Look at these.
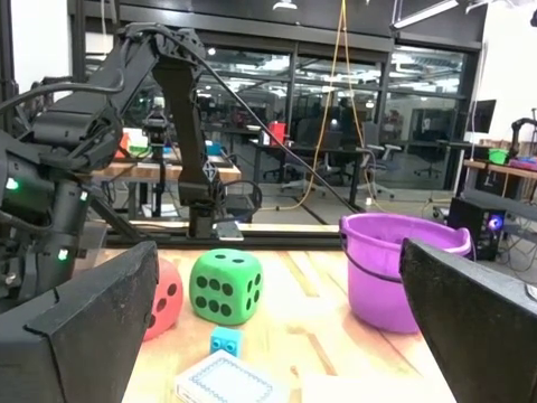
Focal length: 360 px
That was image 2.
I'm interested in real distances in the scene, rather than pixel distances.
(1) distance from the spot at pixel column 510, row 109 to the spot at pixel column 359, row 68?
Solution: Approximately 6 ft
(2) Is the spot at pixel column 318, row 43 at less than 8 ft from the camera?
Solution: No
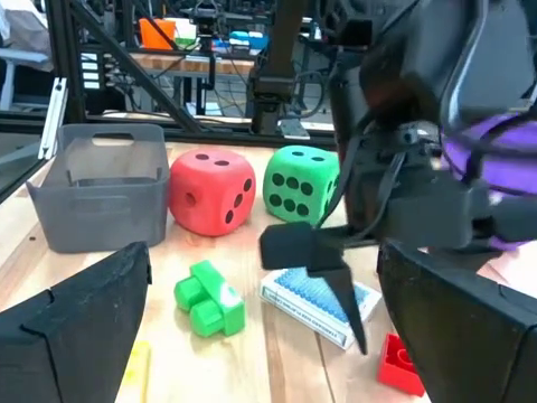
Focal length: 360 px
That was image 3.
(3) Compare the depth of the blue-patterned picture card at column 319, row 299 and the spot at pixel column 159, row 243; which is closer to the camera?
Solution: The blue-patterned picture card at column 319, row 299
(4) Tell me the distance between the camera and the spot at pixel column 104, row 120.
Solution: Approximately 2 ft
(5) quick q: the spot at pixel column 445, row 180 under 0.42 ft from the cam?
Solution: No
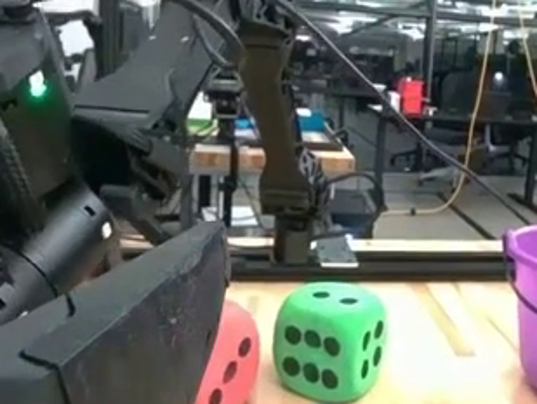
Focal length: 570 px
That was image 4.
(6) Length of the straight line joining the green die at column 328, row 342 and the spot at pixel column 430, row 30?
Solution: Approximately 14 ft
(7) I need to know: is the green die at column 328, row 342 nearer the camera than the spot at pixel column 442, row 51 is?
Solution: Yes
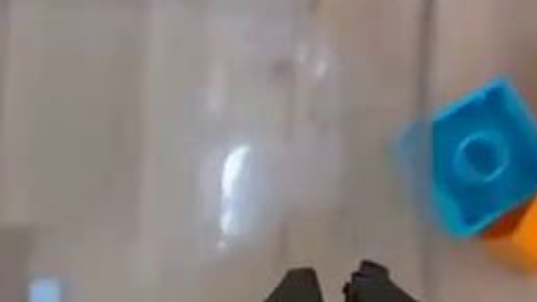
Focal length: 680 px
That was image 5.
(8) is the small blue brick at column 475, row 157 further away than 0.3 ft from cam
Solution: Yes
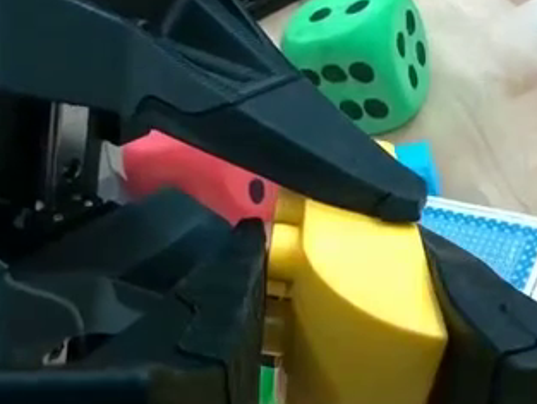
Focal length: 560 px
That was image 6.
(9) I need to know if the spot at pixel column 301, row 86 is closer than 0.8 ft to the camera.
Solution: Yes
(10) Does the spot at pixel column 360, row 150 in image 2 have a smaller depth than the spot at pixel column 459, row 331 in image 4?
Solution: No
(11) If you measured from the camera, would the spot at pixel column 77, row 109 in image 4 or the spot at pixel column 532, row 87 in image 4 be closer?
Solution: The spot at pixel column 77, row 109 in image 4
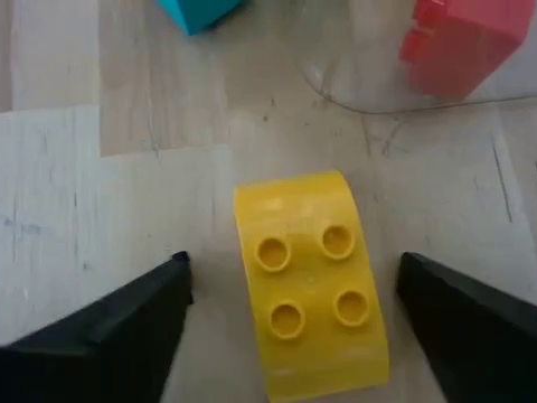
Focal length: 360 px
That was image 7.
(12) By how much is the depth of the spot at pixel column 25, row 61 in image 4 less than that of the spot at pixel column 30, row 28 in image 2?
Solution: 9 ft
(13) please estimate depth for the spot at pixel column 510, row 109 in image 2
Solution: Approximately 12 ft
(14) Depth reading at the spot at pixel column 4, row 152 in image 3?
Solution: Approximately 8 ft
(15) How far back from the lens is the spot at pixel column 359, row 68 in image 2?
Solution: Approximately 16 ft
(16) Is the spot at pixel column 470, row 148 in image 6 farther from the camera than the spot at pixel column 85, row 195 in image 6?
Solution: Yes
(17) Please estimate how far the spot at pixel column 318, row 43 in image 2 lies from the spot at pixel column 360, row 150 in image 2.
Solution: Approximately 5 ft
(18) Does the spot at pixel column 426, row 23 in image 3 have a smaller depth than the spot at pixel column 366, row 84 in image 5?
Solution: Yes
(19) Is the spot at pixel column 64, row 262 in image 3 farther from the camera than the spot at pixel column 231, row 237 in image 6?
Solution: Yes
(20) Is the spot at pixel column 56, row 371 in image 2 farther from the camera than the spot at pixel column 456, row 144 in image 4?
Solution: No
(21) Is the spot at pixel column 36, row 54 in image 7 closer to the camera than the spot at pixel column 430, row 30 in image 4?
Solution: Yes
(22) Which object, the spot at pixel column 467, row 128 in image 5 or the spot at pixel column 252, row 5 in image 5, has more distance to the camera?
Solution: The spot at pixel column 252, row 5 in image 5
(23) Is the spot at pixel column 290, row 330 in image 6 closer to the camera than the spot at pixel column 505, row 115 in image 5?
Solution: Yes
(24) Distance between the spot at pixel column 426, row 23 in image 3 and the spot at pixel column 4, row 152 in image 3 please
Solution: Approximately 9 ft
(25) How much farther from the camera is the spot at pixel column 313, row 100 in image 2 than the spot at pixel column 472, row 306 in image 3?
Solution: 15 ft
